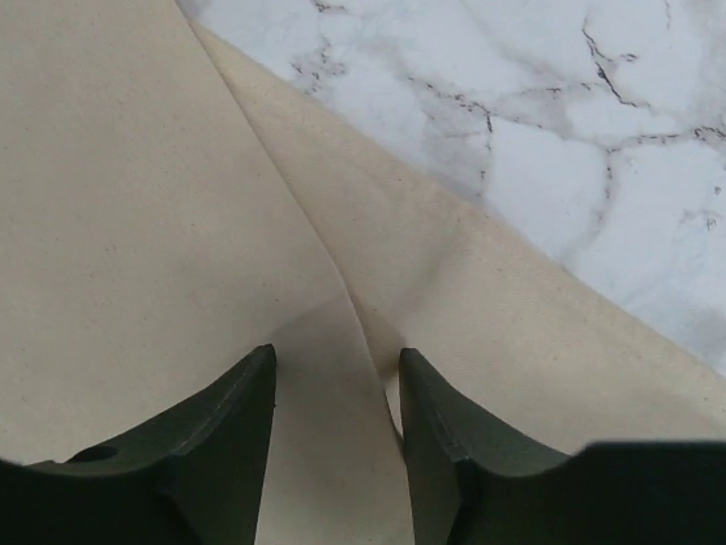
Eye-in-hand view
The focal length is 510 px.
Checking pixel (x=415, y=407) against pixel (x=338, y=67), the farther from the camera turns out to be pixel (x=338, y=67).
Along the camera's viewing axis, pixel (x=48, y=137) is 147 mm out.
The depth at pixel (x=245, y=329) is 158 mm.
The 3D distance between pixel (x=265, y=125) and pixel (x=106, y=393) comes to 96 mm.
Measured from the camera, pixel (x=265, y=125) is 151 mm away.
Pixel (x=106, y=393) appears at a camera distance of 157 mm.
